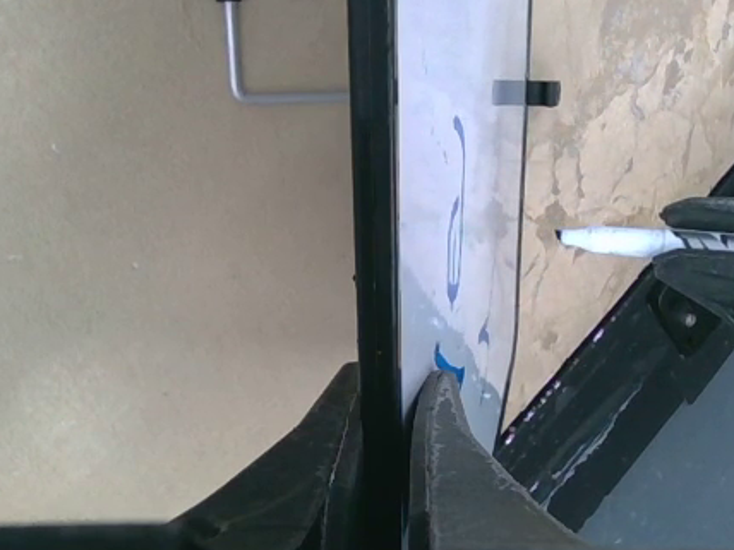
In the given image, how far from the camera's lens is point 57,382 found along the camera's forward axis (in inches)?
12.72

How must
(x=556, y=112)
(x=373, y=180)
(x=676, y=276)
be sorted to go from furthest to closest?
(x=556, y=112)
(x=676, y=276)
(x=373, y=180)

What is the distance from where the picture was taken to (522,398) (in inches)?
18.17

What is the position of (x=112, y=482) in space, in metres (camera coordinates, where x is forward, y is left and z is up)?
(0.346, 0.114, -0.094)

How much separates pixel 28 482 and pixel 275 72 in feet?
0.675

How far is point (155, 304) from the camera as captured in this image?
33.3cm

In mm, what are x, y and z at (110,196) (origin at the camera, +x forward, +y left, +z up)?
(312, 104, 33)

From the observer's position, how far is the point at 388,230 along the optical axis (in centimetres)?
10.4

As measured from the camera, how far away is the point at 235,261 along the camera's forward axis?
1.134 ft

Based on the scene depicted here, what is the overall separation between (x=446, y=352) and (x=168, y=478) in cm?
24.6

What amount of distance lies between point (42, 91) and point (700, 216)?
241 mm

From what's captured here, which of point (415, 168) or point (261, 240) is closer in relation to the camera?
point (415, 168)

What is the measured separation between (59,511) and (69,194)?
142 millimetres

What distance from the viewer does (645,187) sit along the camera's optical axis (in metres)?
0.466

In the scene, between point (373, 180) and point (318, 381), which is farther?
point (318, 381)

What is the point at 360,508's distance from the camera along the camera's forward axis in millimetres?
100

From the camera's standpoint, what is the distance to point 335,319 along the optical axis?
0.380m

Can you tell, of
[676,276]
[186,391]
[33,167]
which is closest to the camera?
[676,276]

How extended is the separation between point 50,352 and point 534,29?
0.286 meters

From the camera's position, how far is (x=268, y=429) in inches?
14.90

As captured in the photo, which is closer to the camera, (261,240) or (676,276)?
(676,276)

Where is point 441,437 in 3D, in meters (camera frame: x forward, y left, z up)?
(0.103, -0.011, -0.023)

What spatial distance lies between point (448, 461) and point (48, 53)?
0.257 metres
